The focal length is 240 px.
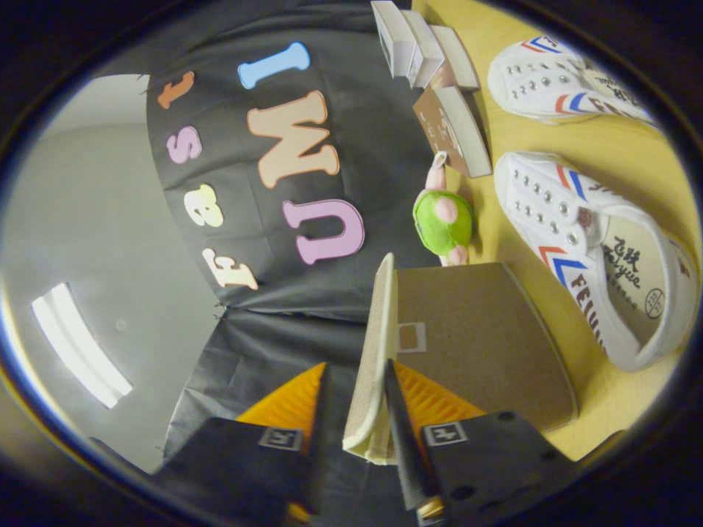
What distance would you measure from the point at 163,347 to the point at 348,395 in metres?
1.287

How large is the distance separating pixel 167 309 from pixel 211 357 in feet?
1.584

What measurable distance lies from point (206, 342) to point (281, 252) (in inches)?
43.37

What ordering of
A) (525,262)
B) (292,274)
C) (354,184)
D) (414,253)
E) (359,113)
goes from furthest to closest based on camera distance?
(292,274) → (414,253) → (354,184) → (359,113) → (525,262)

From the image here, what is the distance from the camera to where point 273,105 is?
2.235 feet

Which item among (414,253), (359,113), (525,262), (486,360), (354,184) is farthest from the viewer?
(414,253)

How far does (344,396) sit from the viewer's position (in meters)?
0.888

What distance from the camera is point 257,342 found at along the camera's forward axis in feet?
4.171

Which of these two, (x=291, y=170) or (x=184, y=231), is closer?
(x=291, y=170)

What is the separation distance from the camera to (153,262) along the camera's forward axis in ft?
3.823

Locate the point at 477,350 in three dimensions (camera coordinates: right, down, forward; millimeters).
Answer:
(107, 84, 172)

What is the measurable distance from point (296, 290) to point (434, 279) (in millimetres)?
1138

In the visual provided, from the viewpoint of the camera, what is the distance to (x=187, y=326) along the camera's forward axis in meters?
1.375

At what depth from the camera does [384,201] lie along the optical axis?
34.49 inches

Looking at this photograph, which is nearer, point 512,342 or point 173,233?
point 512,342

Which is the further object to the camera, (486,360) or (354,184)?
(354,184)

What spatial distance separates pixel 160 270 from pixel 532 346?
69.73 inches

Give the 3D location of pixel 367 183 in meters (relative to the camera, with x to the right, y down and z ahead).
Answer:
(0.059, -0.340, 0.842)

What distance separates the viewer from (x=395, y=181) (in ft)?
2.664

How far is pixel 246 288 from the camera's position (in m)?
1.439

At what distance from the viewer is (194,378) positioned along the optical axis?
109.5cm

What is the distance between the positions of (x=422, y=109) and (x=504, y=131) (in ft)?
0.773

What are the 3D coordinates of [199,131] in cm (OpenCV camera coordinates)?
(-71.6, -71.8, 78.5)
